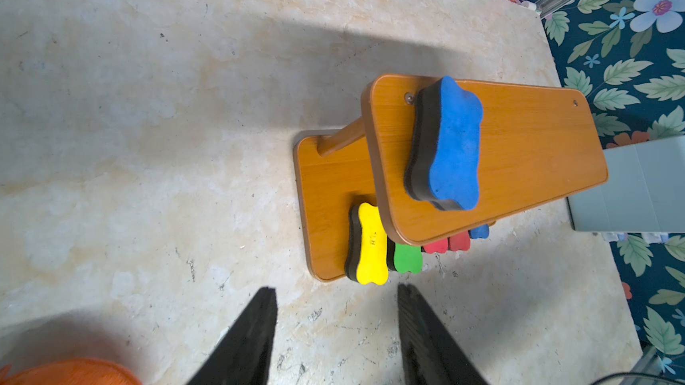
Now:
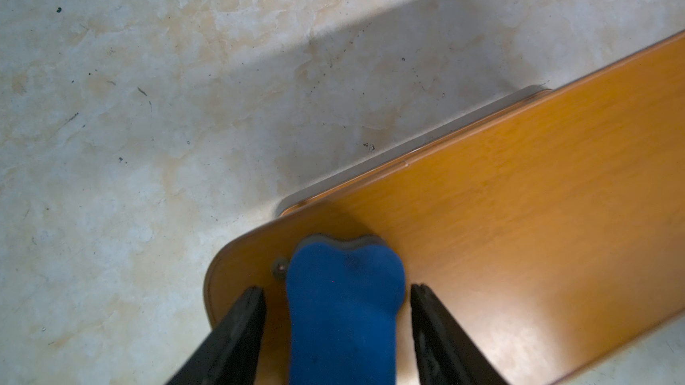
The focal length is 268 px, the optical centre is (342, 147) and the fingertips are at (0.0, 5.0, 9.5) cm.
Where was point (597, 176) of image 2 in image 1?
[528, 128]
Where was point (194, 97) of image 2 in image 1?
[248, 21]
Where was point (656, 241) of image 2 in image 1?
[545, 165]
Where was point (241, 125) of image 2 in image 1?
[282, 62]
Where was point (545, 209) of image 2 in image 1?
[512, 131]
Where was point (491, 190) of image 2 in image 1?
[495, 113]
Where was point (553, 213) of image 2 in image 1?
[514, 135]
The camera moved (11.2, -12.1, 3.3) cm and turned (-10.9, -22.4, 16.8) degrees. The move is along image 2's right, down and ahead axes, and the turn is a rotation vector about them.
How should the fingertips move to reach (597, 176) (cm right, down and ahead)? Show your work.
Match in image 1: (528, 128)
Lens distortion: small
Corrected for the turn = (528, 128) rotated by (10.9, 22.4, -16.8) degrees = (746, -57)
Disparity in y = -57 - 176 = -233 px
Pixels from centre = -57 - 147 = -204 px
Depth = (focal length * move down - pixels from centre * move ahead) / disparity = (268 * (-12.1) - (-204) * 3.3) / (-233) = (-3242.8 - (-673.2)) / (-233) = -2569.6 / (-233) = 11.0 cm
Right of the camera: about 10.6 cm
Down from the camera: about 1.1 cm
From the fingertips = (right, down, depth) - fingertips = (10.6, 1.1, 11.0) - (0.0, 5.0, 9.5) = (10.6, -3.9, 1.5) cm
Would the fingertips close on that exact spot? no
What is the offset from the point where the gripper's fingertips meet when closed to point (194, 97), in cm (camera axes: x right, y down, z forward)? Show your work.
Match in image 1: (248, 21)
Lens distortion: small
Corrected for the turn = (248, 21) rotated by (10.9, 22.4, -16.8) degrees = (312, -14)
Disparity in x = 312 - 194 = 118 px
Pixels from centre = 312 - 342 = -30 px
Depth = (focal length * move right - pixels from centre * move ahead) / disparity = (268 * 11.2 - (-30) * 3.3) / 118 = (3001.6 - (-99)) / 118 = 3100.6 / 118 = 26.3 cm
Right of the camera: about -14.5 cm
Down from the camera: about -4.6 cm
From the fingertips = (right, down, depth) - fingertips = (-14.5, -4.6, 26.3) - (0.0, 5.0, 9.5) = (-14.5, -9.6, 16.8) cm
Would the fingertips close on that exact spot? no
